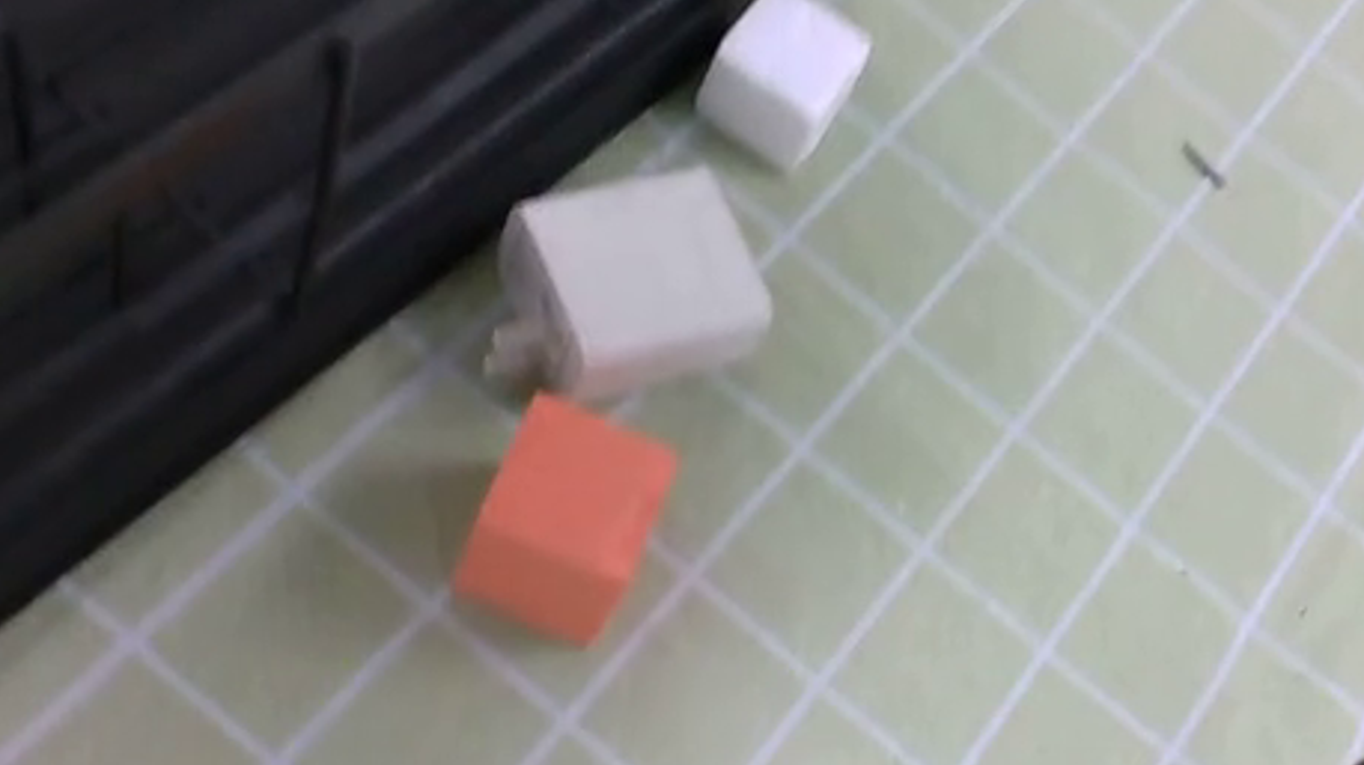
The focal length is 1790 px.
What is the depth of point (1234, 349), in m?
0.53
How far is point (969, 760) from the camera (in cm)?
43.7
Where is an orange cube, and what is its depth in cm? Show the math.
Pixel: (567, 519)
Opposite edges: (521, 620), (613, 419)
Span in pixels = sqrt((613 - 521)**2 + (620 - 419)**2) = 221 px
True span ~ 5.1 cm
Distance from the camera = focal length * true span / span in pixels = 1790 * 5.1 / 221 = 41.3 cm
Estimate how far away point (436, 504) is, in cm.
42.5
